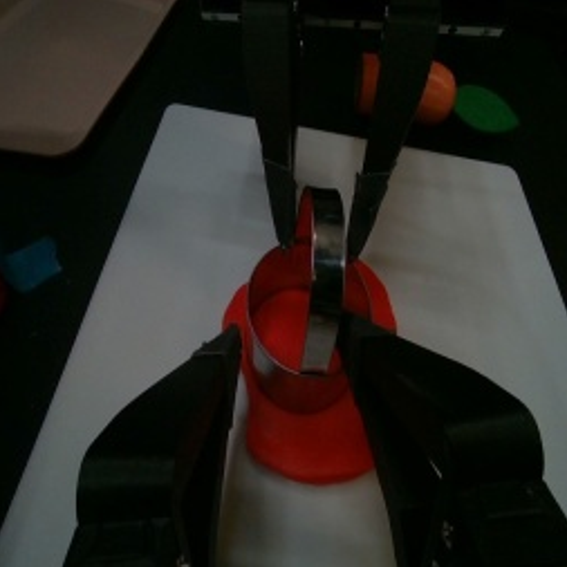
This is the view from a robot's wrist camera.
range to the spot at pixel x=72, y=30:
10.4 inches
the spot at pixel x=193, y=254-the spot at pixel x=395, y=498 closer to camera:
The spot at pixel x=395, y=498
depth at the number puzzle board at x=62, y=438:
No number puzzle board in this image
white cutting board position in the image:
x=153, y=267
